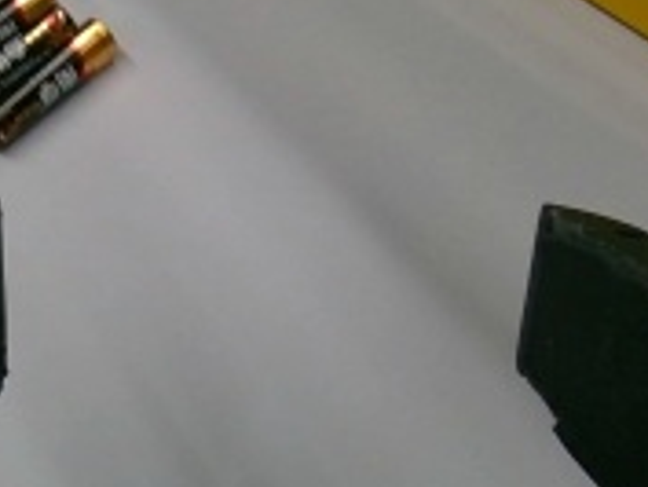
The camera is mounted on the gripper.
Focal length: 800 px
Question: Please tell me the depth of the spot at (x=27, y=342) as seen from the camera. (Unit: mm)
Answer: 189 millimetres

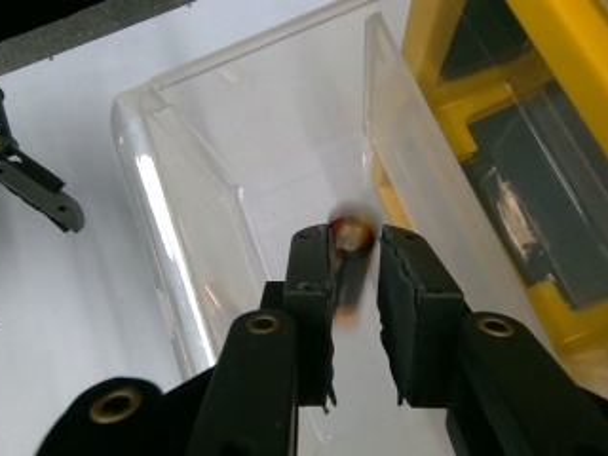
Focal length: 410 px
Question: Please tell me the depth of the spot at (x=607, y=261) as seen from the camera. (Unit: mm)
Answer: 161 millimetres

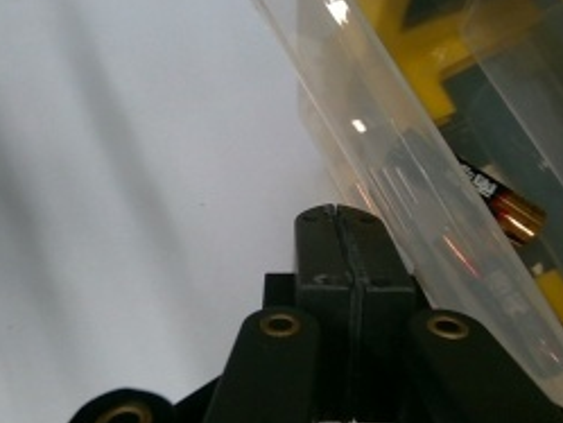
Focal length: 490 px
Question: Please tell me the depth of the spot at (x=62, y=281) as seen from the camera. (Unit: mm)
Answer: 281 millimetres

